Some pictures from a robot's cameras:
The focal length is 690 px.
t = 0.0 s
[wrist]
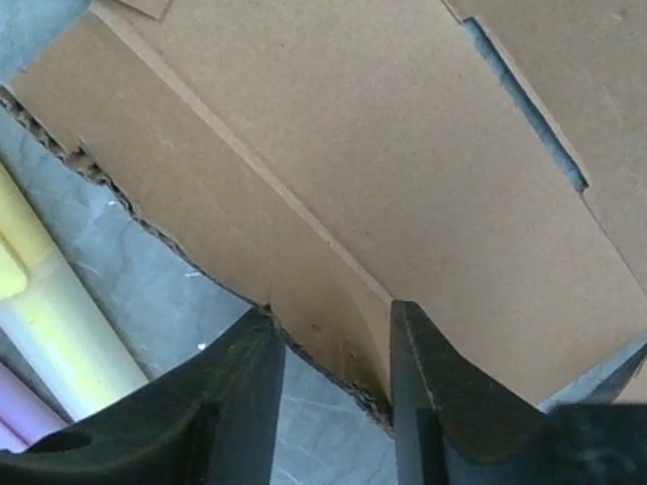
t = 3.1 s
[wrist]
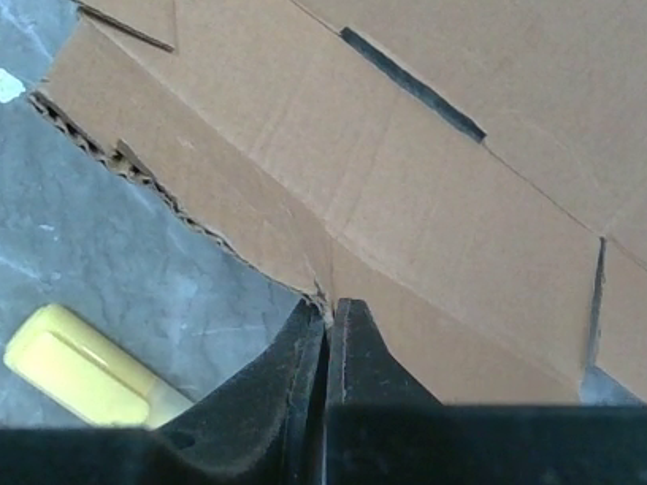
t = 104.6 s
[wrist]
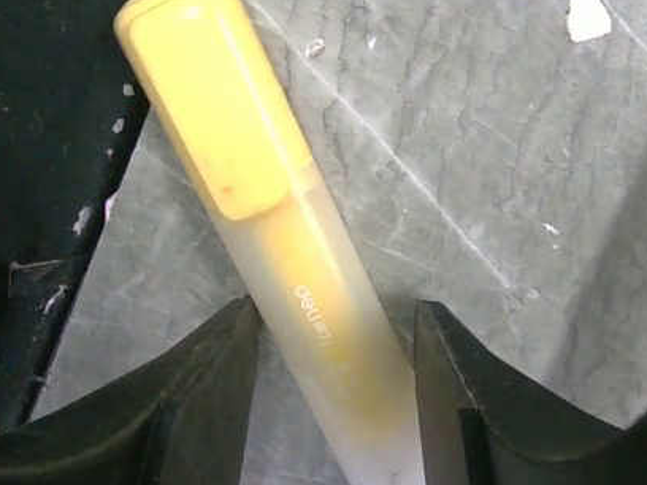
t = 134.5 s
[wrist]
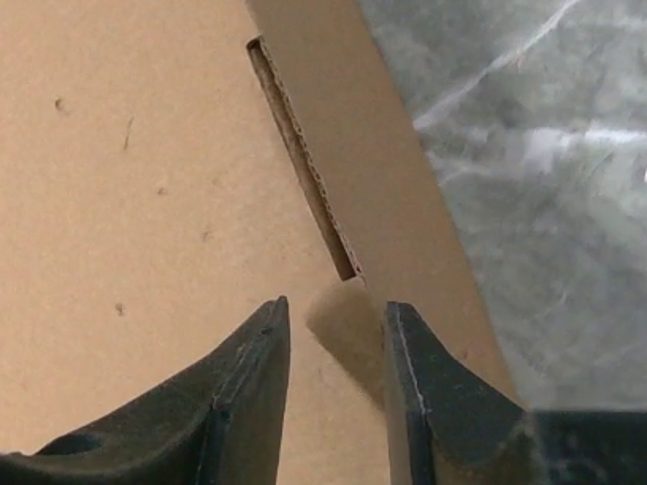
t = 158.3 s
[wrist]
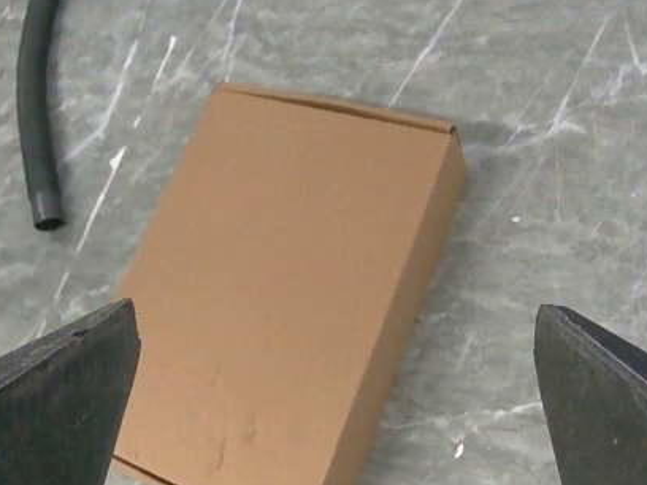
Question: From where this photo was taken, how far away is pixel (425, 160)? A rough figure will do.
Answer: ~0.42 m

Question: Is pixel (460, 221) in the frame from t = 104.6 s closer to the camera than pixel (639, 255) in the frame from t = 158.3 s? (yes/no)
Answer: yes

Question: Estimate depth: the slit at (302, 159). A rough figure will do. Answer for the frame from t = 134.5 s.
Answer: ~0.15 m

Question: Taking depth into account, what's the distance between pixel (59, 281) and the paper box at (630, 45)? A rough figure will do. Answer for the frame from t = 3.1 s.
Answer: ~0.20 m

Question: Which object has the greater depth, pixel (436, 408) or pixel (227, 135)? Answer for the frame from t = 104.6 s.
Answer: pixel (227, 135)

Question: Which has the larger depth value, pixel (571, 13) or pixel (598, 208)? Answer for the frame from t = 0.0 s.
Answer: pixel (598, 208)

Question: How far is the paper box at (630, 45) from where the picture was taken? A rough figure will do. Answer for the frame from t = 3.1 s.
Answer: ~0.21 m

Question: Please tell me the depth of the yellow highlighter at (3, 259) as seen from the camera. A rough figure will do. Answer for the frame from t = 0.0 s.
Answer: ~0.17 m

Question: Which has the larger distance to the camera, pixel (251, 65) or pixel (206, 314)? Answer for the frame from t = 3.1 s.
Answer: pixel (206, 314)

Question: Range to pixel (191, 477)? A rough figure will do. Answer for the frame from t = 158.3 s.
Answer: ~0.40 m

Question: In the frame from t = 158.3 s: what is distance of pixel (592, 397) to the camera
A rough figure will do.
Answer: ~0.11 m

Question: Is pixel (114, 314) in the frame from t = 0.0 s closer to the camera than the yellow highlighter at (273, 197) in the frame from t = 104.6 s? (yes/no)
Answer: no

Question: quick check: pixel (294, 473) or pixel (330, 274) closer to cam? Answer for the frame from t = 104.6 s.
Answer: pixel (330, 274)

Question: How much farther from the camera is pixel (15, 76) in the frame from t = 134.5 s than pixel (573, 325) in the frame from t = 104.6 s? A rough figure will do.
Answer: 0.04 m

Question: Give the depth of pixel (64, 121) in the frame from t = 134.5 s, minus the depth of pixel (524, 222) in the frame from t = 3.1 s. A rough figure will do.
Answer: -0.04 m

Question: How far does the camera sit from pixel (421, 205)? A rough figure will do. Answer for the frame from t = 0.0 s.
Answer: ~0.19 m

